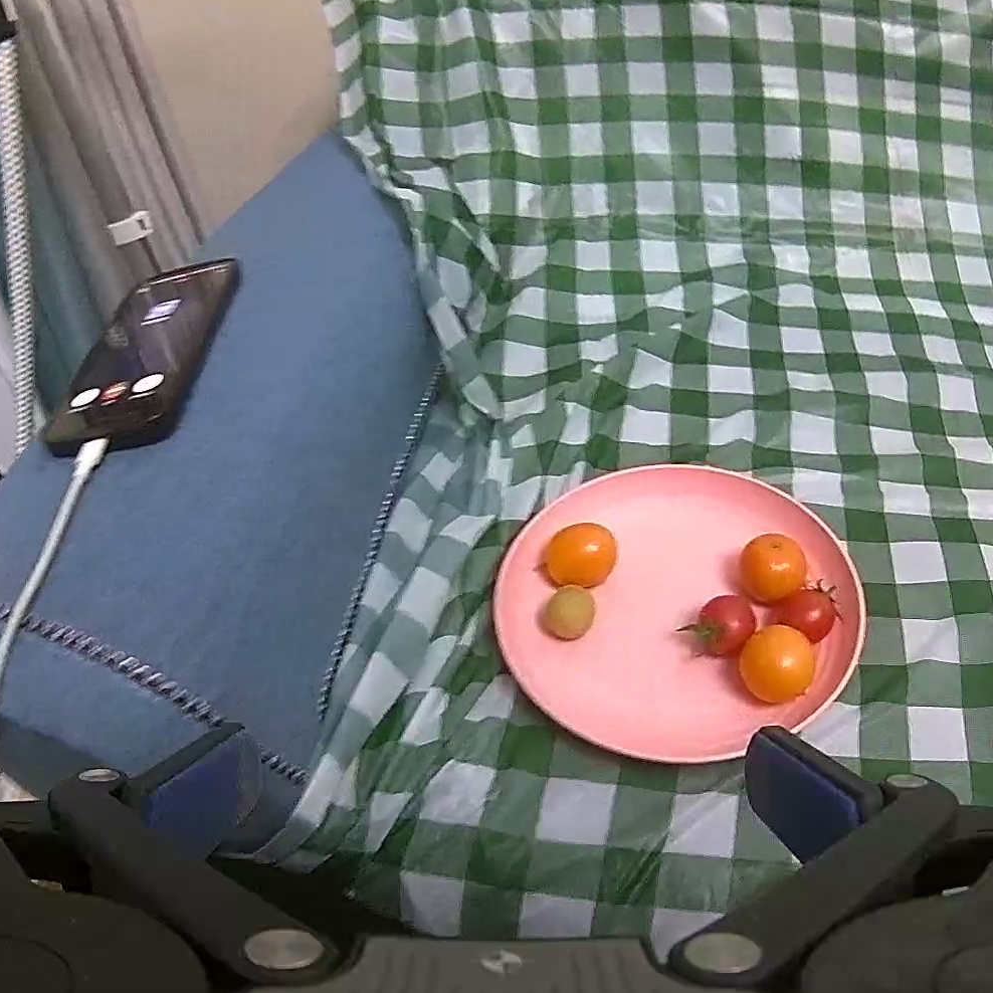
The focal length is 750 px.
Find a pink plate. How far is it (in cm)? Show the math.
Position in the image: (635, 688)
Edges: (493, 614), (864, 614)
Apparent size = 864 - 493 = 371 px
Actual size ≈ 19.8 cm
Depth = focal length · actual size / apparent size = 750 · 19.8 / 371 = 40.0 cm
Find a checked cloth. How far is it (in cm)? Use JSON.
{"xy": [875, 199], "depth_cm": 58.1}
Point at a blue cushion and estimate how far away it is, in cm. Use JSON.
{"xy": [200, 589], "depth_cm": 29.0}
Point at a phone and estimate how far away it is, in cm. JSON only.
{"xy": [127, 394], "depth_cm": 32.5}
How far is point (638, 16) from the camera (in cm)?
54.1
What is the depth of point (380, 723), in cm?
35.5
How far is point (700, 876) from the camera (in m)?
0.309
